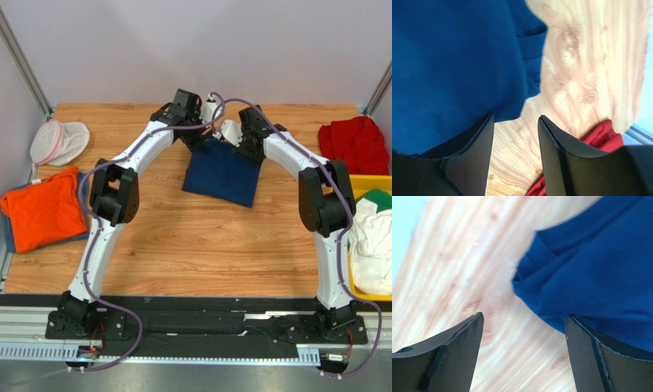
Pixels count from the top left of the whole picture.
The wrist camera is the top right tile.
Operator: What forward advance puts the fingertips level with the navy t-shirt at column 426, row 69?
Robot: about 0.6 inches
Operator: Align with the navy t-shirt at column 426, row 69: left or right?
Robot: left
